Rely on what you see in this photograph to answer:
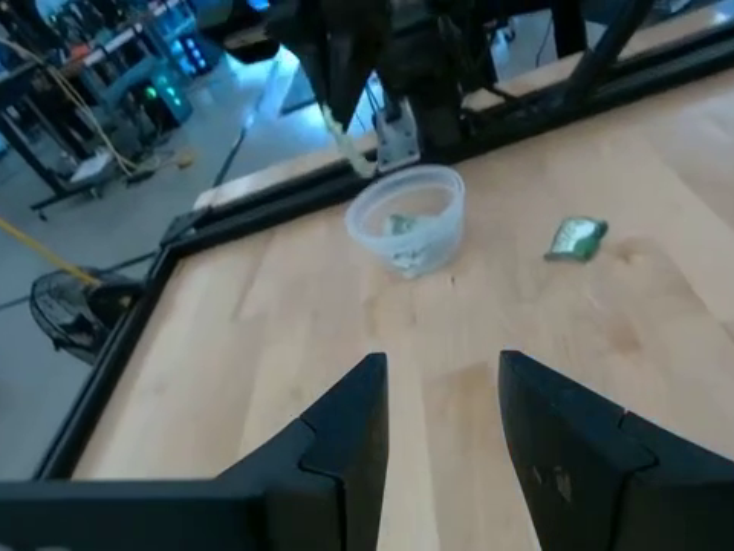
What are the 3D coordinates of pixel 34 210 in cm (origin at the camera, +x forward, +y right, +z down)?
(423.1, -274.9, -53.7)

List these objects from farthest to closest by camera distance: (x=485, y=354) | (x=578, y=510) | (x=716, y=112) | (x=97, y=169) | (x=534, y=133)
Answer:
(x=97, y=169) > (x=534, y=133) > (x=716, y=112) > (x=485, y=354) > (x=578, y=510)

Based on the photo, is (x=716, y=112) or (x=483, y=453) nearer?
(x=483, y=453)

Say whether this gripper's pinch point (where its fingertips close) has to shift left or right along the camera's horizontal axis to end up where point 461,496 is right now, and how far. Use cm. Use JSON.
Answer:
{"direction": "right", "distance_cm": 3.6}

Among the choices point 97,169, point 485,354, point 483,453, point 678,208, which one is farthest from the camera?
point 97,169

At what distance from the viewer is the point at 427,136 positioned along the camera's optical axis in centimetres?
54.1

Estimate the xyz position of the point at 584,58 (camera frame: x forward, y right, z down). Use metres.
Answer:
(0.484, 0.218, -0.216)

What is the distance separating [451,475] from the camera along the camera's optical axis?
280 millimetres

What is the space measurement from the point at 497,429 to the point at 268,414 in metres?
0.17

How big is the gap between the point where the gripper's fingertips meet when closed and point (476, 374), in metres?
0.23

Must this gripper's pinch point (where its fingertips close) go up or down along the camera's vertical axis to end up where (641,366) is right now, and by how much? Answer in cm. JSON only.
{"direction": "down", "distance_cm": 3.3}

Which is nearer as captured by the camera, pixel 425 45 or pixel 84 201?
pixel 425 45

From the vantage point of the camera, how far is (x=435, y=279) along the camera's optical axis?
0.41m

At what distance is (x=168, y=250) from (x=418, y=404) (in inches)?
16.48

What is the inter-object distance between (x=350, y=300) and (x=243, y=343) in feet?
0.34

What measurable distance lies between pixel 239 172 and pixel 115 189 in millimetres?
1327

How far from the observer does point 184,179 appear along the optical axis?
3.55m

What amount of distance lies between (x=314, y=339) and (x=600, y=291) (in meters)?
0.23

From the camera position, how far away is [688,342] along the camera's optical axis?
0.920 feet

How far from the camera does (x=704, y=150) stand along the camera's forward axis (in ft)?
1.31

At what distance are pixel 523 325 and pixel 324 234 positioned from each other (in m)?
0.26

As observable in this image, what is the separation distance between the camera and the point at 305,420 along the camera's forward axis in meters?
0.07

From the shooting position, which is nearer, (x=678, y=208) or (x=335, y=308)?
(x=678, y=208)

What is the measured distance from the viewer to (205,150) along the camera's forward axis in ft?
12.66

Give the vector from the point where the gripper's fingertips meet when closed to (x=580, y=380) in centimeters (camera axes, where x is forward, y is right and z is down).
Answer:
(18.3, 11.3, 4.3)

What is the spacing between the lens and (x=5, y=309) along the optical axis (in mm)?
3025

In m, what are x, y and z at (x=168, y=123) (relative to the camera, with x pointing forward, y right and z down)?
(4.701, -1.832, -1.411)
